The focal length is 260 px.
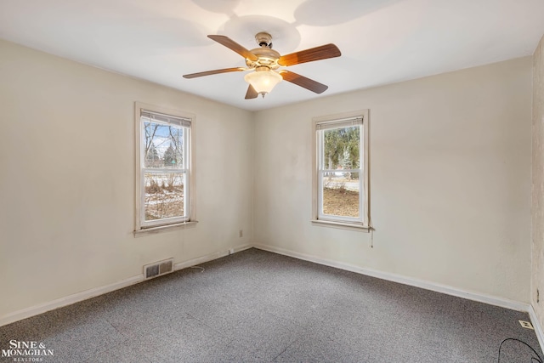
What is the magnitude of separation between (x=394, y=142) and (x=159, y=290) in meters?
3.32

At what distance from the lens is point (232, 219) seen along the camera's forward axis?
4.41 metres

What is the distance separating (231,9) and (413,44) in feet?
5.25

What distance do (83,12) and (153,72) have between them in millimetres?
1069

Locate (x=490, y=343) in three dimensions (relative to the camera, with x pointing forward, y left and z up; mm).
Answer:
(2062, -1724, -1277)

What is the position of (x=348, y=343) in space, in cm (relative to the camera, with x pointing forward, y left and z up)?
(206, -61, -128)

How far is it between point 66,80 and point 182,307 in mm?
2548

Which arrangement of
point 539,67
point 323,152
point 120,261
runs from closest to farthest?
point 539,67
point 120,261
point 323,152

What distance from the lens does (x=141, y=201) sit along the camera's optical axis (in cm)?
324

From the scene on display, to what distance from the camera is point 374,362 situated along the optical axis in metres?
1.85

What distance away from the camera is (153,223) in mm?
3383

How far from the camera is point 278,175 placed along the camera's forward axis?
14.5ft

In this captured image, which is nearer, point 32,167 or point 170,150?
point 32,167

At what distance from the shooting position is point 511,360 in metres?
1.87

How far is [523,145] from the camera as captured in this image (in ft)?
8.35

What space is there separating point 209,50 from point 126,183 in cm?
181

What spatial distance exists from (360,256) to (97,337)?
118 inches

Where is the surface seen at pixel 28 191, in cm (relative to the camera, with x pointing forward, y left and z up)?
(239, 223, -9)

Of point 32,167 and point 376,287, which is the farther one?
point 376,287

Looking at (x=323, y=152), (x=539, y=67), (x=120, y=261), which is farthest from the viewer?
(x=323, y=152)

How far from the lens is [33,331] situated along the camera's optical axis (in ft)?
7.14

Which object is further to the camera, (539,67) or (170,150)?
(170,150)

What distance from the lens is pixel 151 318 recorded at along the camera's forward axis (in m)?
2.39
